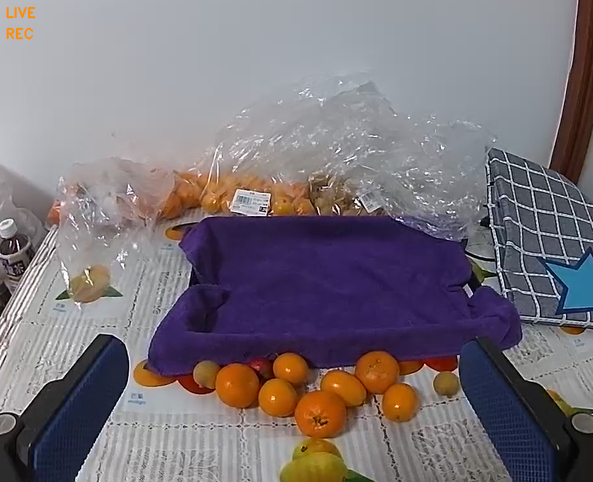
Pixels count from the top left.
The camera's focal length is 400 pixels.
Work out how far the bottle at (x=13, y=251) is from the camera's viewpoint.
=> Approximately 49.5 cm.
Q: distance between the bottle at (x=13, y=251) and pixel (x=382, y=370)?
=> Approximately 53.9 cm.
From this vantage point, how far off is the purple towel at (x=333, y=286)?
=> Approximately 46.8 cm.
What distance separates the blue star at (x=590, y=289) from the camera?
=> Approximately 43.1 cm.
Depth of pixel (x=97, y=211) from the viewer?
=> Approximately 48.8 cm.
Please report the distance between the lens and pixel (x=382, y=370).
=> Approximately 34.3 cm.
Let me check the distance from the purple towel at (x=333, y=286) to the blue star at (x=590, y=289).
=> Approximately 35.8 cm.
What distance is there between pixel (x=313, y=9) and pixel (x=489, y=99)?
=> Approximately 36.2 cm.
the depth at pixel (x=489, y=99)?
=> Approximately 64.6 cm.
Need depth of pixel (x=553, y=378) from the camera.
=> Approximately 34.9 cm.
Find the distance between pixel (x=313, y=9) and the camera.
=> Approximately 54.0 cm.
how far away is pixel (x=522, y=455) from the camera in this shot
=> Approximately 6.9 cm.
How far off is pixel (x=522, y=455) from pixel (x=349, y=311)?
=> Approximately 36.8 cm.
